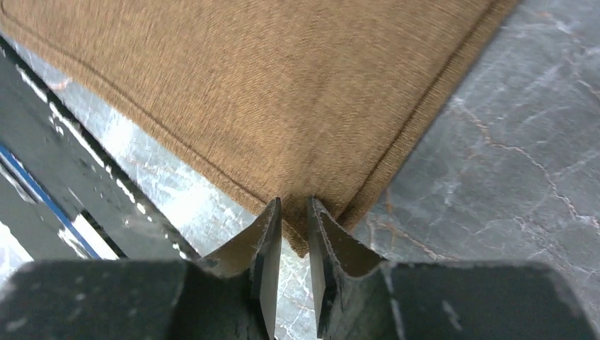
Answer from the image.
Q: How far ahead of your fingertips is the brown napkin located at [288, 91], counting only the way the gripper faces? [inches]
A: Approximately 1.5 in.
